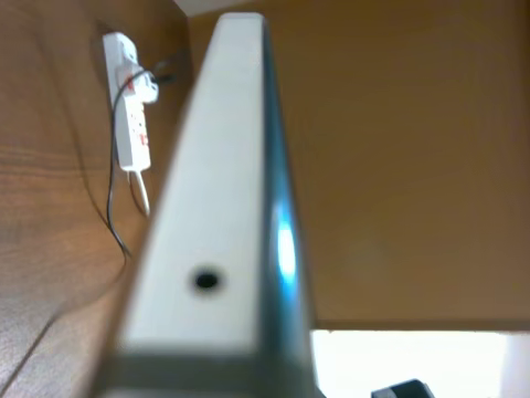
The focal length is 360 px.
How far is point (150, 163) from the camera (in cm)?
64.5
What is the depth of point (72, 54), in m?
0.464
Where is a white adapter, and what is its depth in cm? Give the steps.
Position in the image: (140, 93)
Endpoints: (127, 38), (148, 213)
Span in the image = √((148 - 127)² + (213 - 38)²) = 176 px
True span ≈ 28.2 cm
Distance from the camera = focal length × true span / span in the image = 360 × 28.2 / 176 = 57.7 cm
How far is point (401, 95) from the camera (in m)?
0.811
